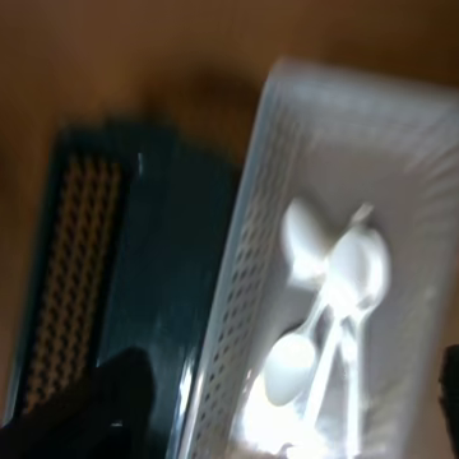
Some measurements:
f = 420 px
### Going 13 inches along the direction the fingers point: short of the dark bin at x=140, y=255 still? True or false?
False

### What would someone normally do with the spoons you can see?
Spoons are normally used for eating, stirring or scooping food.

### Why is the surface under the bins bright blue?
It isn't blue; it's brown.

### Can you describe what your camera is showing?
A blurry view from above of a pale basket with several white spoons in it, next to a dark green container with perforated sides, on a brown surface.

